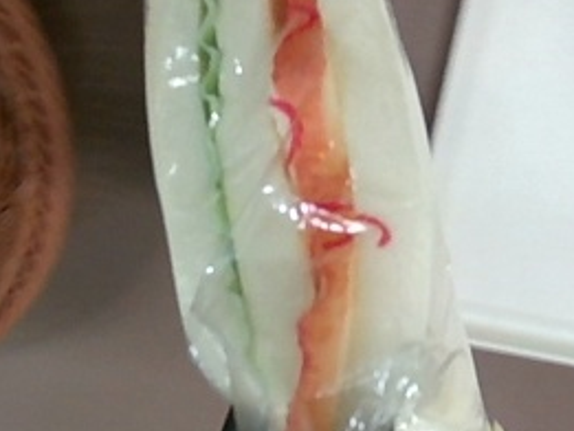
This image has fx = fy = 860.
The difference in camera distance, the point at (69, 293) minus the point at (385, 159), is 33.8 centimeters.
